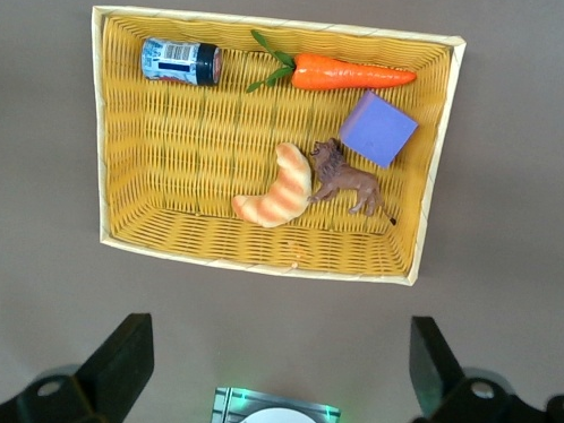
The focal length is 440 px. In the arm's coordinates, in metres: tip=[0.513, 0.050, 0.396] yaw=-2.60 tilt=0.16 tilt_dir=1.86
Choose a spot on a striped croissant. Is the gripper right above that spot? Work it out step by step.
Striped croissant: at (283, 204)
Where the gripper would land: (315, 131)
Error right in the picture ≈ -0.038 m
Error up in the picture ≈ -0.081 m
Picture right, in the arm's axes = (cos(yaw), sin(yaw)) = (cos(-2.60), sin(-2.60)) = (-0.857, -0.516)
Picture up, in the arm's axes = (-sin(yaw), cos(yaw)) = (0.516, -0.857)
Move = error right * picture right + error up * picture up = -0.038 * (-0.857, -0.516) + (-0.081) * (0.516, -0.857) = (-0.009, 0.089) m
Target = tip + move = (0.513, 0.050) + (-0.009, 0.089) = (0.504, 0.139) m
Distance to move = sqrt((-0.009)^2 + 0.089^2) = 0.089 m
Lined up (within 0.02 m)? 0.089 >= 0.02, so no
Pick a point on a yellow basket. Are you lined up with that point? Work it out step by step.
Yellow basket: at (182, 147)
Where the gripper would land: (315, 131)
Error right in the picture ≈ -0.167 m
Error up in the picture ≈ -0.020 m
Picture right, in the arm's axes = (cos(yaw), sin(yaw)) = (cos(-2.60), sin(-2.60)) = (-0.857, -0.516)
Picture up, in the arm's axes = (-sin(yaw), cos(yaw)) = (0.516, -0.857)
Move = error right * picture right + error up * picture up = -0.167 * (-0.857, -0.516) + (-0.020) * (0.516, -0.857) = (0.133, 0.103) m
Target = tip + move = (0.513, 0.050) + (0.133, 0.103) = (0.646, 0.153) m
Distance to move = sqrt(0.133^2 + 0.103^2) = 0.168 m
Lined up (within 0.02 m)? 0.168 >= 0.02, so no
